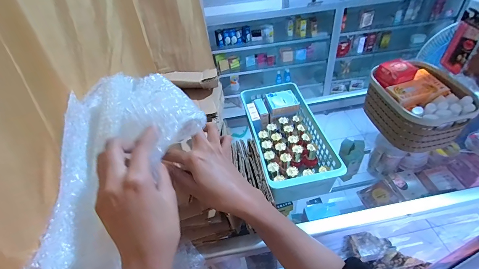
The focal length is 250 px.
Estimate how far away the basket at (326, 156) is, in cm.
54.2
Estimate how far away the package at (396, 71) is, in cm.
56.3
